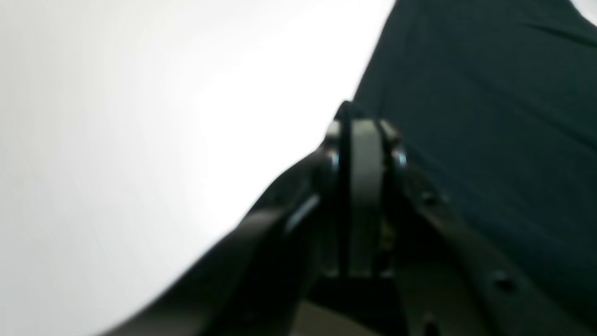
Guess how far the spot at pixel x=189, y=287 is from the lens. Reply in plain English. Depth: 2.5 in.
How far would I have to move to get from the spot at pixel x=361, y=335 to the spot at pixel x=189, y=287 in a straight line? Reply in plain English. About 5.9 in apart.
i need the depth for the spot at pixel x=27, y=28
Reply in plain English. 9.4 in.
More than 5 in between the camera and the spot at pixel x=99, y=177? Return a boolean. true
